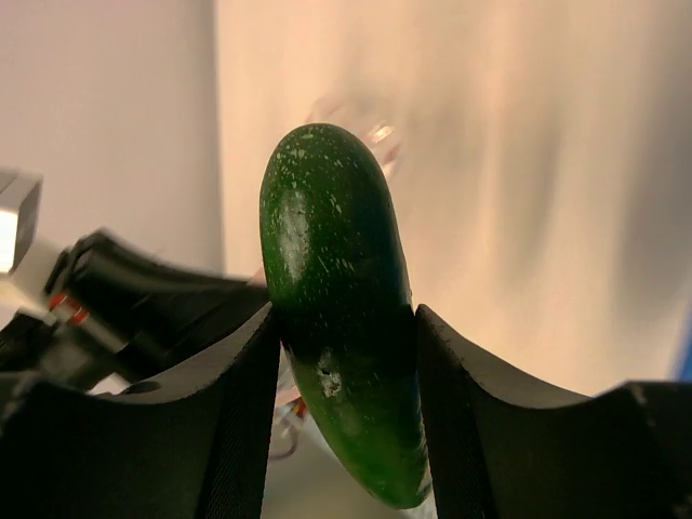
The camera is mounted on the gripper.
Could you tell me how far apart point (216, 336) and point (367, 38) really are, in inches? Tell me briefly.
Around 14.6 in.
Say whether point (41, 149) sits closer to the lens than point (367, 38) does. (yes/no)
no
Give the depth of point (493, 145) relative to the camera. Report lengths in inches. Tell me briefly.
Around 14.6 in.
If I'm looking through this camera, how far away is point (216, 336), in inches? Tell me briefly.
11.5 in from the camera.
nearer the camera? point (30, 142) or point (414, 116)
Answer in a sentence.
The nearer one is point (414, 116).
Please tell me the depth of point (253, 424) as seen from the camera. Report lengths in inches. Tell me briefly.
Around 3.2 in.
